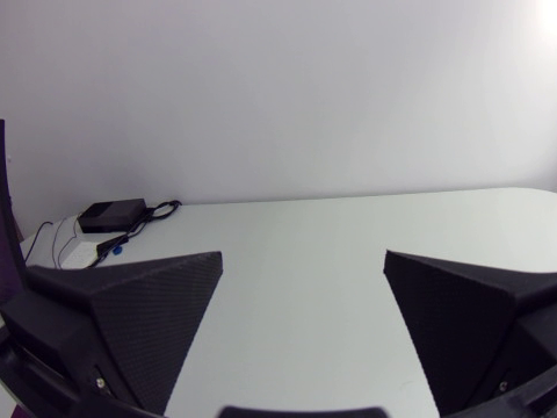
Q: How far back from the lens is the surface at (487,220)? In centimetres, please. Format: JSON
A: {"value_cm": 53.3}
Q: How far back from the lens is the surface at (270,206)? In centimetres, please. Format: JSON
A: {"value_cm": 75.1}
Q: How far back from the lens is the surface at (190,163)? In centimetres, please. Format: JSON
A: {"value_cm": 73.5}
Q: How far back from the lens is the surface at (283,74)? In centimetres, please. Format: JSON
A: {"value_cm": 58.8}
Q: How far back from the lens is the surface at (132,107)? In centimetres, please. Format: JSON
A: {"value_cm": 65.0}
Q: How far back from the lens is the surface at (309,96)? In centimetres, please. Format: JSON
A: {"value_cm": 61.1}
